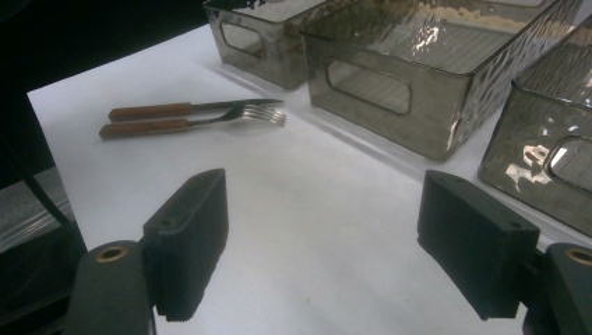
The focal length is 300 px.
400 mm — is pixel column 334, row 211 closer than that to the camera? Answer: Yes
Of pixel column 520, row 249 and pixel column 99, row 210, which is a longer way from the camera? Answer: pixel column 99, row 210
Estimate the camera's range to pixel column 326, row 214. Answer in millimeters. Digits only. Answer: 219
